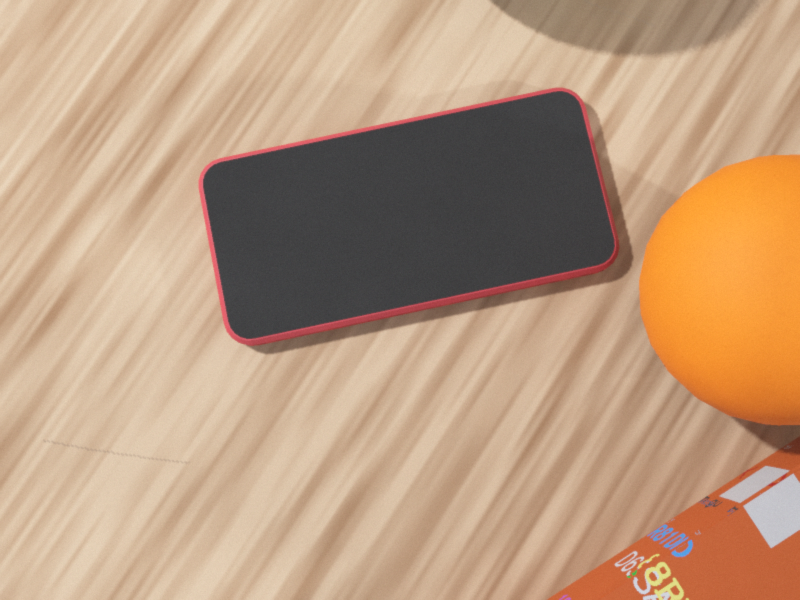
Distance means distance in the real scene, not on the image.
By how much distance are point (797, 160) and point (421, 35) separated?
0.140 meters

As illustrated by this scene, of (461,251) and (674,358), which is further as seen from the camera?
(461,251)

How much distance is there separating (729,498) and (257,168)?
196 mm

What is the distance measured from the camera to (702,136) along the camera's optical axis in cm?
29.6

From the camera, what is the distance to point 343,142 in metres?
0.290

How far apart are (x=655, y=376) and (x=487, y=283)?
6.8cm

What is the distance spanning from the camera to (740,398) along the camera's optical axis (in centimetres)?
23.2

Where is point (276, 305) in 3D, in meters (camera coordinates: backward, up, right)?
(-0.283, -0.002, -0.043)

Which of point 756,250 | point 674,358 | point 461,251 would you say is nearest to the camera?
point 756,250

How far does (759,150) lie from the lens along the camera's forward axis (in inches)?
11.63

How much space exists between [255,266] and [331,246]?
28mm

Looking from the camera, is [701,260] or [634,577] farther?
[634,577]

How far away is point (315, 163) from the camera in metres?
0.289

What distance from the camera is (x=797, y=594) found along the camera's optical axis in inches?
9.90

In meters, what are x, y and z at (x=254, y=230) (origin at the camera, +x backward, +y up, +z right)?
(-0.286, 0.025, -0.052)

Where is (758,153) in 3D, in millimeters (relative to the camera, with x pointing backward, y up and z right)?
(-295, 54, 131)

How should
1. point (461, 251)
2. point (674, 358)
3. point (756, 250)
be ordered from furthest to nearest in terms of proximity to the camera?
point (461, 251) > point (674, 358) > point (756, 250)

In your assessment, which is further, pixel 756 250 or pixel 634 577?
pixel 634 577

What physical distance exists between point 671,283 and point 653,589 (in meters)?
0.097

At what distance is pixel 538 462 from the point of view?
28.3cm

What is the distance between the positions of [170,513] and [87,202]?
0.117m

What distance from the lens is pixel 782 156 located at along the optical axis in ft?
0.783

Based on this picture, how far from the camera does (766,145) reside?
29.6 cm
